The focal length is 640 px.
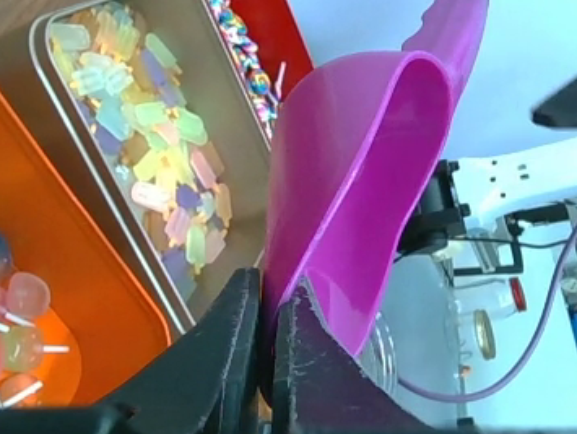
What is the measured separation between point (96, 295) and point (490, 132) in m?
0.774

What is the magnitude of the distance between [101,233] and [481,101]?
752 mm

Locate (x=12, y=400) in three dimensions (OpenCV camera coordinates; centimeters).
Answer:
(-11.8, 7.8, 27.8)

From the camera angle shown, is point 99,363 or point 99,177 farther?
point 99,363

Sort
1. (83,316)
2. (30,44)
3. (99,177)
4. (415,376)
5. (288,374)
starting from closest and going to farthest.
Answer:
(288,374) < (30,44) < (99,177) < (83,316) < (415,376)

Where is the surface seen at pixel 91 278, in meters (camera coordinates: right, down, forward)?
(-0.092, 0.029, 0.301)

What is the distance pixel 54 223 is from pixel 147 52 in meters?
0.192

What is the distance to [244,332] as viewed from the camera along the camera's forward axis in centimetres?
10.3

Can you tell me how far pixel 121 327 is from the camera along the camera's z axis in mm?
317

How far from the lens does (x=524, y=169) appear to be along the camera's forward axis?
605mm

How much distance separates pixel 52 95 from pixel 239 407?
241 millimetres

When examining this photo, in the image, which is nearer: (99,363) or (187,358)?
(187,358)

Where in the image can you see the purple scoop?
(355, 164)

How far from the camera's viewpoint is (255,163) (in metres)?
0.479

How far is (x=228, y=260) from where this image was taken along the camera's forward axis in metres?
0.456

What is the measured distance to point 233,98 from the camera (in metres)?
0.458

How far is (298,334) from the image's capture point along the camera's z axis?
4.03 inches

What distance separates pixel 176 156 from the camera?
44.4 cm
